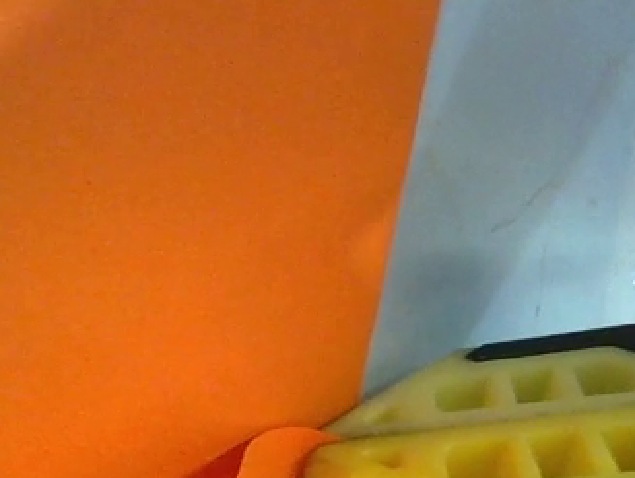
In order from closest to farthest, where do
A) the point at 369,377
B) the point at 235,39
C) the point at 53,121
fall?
the point at 53,121 → the point at 235,39 → the point at 369,377

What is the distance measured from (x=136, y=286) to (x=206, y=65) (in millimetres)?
29

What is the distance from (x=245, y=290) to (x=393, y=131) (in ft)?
0.142

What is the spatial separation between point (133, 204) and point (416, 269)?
74 millimetres

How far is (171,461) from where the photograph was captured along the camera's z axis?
0.337 ft

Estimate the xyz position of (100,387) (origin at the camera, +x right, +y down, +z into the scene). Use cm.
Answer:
(-2.6, 1.8, 9.1)

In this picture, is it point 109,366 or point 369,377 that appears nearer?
point 109,366

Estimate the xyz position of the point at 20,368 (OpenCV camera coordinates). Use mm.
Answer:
(-32, 14, 82)

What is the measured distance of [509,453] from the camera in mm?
115

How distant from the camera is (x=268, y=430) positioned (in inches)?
4.68

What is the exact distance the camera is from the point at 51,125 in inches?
3.19

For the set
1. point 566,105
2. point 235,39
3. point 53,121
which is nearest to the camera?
point 53,121

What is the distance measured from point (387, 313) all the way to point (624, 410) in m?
0.046

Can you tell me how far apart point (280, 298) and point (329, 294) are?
0.013 meters

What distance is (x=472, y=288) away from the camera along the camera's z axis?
0.175m

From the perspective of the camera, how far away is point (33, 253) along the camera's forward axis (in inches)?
3.21

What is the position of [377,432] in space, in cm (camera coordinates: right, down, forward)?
(1.0, 3.2, 12.6)

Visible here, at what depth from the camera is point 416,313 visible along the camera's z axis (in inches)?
6.08

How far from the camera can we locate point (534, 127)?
190 mm

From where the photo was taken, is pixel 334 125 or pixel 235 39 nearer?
pixel 235 39

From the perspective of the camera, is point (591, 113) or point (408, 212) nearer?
point (408, 212)

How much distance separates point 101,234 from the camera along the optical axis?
0.290 ft

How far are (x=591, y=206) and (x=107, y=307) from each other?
0.182 meters
